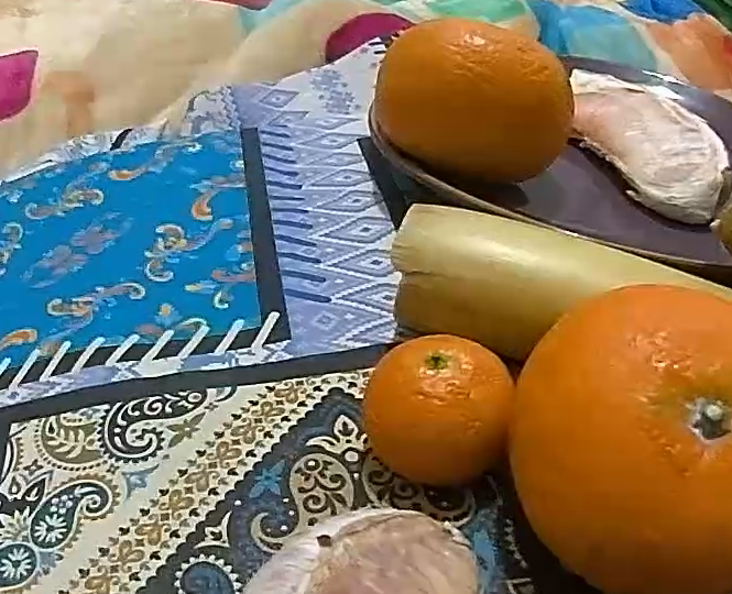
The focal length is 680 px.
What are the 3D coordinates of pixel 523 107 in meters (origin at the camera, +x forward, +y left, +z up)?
(0.208, -0.049, 0.062)

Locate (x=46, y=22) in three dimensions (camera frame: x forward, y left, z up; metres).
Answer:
(0.517, 0.272, 0.258)

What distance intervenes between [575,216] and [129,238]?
0.152 metres

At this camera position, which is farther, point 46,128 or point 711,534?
point 46,128

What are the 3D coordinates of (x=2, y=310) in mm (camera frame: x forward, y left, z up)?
(198, 117, 1)

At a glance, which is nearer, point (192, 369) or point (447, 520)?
point (447, 520)

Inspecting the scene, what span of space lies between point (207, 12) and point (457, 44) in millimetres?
381

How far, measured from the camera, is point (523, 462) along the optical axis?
12.0cm

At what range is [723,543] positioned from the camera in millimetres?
96

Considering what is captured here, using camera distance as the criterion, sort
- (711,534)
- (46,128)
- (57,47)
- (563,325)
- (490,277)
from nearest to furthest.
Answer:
1. (711,534)
2. (563,325)
3. (490,277)
4. (46,128)
5. (57,47)

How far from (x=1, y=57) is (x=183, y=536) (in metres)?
0.497

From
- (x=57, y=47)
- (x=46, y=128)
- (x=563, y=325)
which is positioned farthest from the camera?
(x=57, y=47)

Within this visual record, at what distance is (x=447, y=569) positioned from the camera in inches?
4.51

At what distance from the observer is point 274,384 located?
17.1 cm

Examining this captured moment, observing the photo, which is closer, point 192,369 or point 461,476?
point 461,476

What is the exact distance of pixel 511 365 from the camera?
6.62 inches

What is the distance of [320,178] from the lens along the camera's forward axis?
0.840 ft

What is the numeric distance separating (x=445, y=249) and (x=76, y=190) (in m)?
0.160

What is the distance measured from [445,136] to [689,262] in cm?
8.3

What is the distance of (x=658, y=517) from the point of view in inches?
3.89

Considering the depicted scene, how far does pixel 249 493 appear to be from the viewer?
14.4cm

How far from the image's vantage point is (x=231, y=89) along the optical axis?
1.361 ft

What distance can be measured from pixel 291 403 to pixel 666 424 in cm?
9.3
